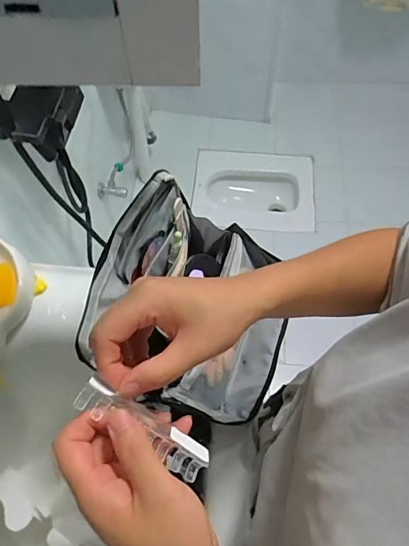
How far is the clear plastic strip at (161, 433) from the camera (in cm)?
26.1
